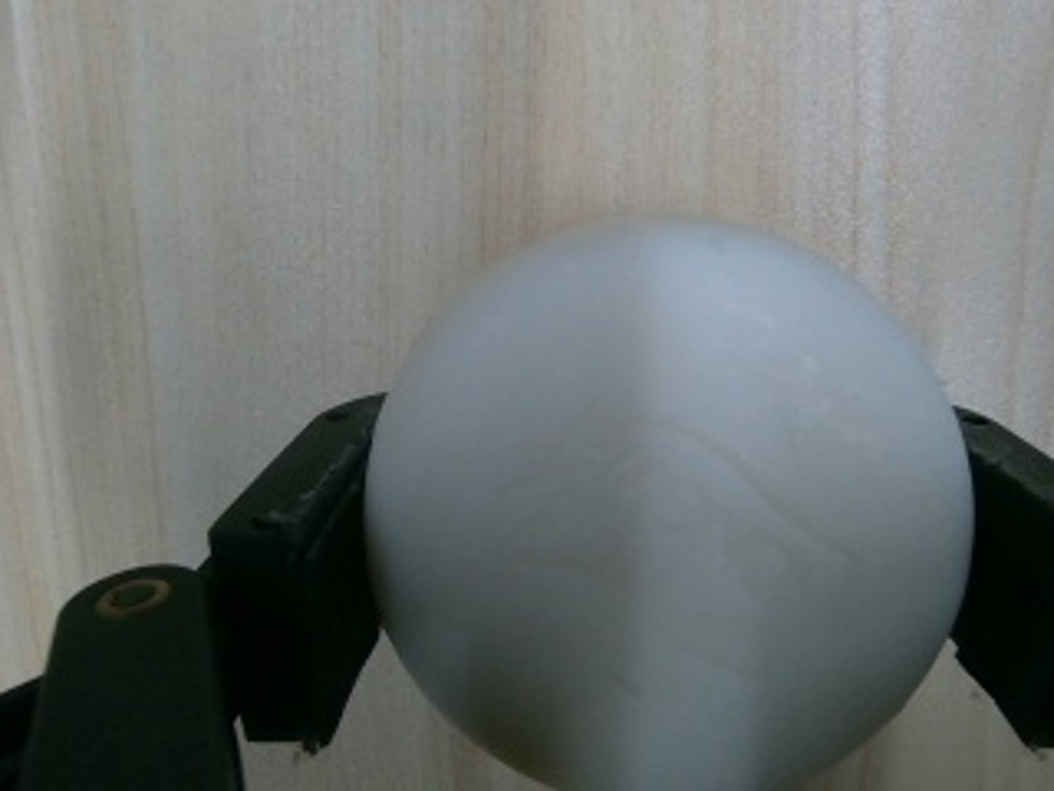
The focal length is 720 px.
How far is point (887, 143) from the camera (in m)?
0.101
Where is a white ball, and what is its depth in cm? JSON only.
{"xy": [666, 505], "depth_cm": 6.5}
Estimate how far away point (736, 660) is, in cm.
6.6
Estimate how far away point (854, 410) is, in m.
0.067
